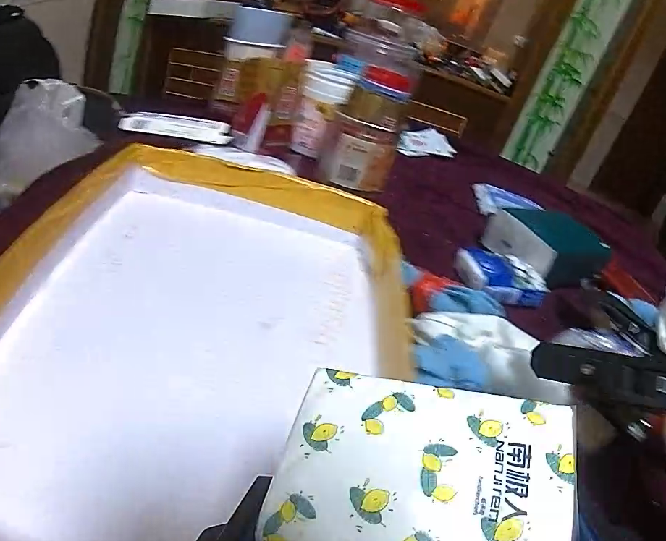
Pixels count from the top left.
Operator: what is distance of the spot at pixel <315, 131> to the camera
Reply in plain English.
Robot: Estimated at 51.8 centimetres.
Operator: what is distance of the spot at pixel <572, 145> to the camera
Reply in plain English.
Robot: Estimated at 130.3 centimetres.
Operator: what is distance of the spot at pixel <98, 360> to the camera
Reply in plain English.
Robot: Estimated at 21.2 centimetres.
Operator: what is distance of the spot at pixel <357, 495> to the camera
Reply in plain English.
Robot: Estimated at 8.8 centimetres.
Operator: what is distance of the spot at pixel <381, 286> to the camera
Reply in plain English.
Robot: Estimated at 30.4 centimetres.
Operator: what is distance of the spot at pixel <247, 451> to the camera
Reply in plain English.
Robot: Estimated at 19.4 centimetres.
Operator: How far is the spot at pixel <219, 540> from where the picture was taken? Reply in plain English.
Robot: The depth is 8.0 centimetres.
